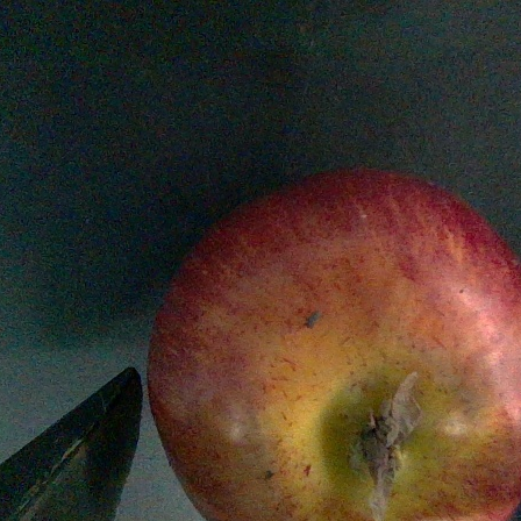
Operator: Are my finger tips less than 2 centimetres off from the red apple?
Robot: No
